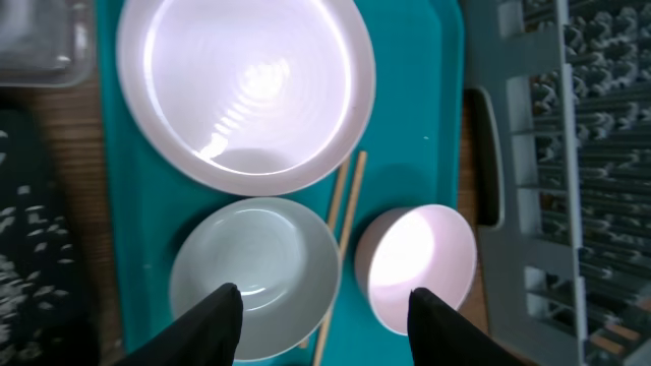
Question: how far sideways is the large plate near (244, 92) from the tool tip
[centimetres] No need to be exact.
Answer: 6 left

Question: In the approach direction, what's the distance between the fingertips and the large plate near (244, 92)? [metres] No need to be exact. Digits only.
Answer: 0.19

